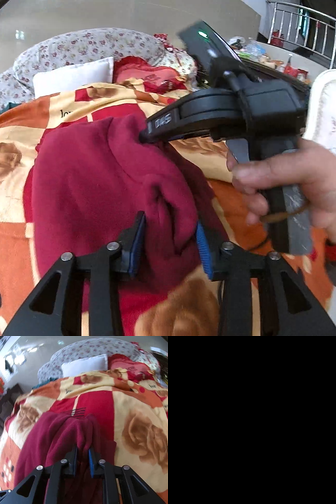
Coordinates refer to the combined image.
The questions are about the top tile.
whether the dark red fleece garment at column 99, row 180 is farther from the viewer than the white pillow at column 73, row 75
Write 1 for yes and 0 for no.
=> 0
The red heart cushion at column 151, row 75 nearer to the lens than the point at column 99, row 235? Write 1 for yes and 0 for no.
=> 0
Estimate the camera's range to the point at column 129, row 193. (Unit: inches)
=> 5.5in
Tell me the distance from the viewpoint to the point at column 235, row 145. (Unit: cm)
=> 12.0cm
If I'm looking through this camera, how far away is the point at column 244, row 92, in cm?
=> 7.6cm
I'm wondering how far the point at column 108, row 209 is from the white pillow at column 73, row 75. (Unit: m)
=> 0.706m
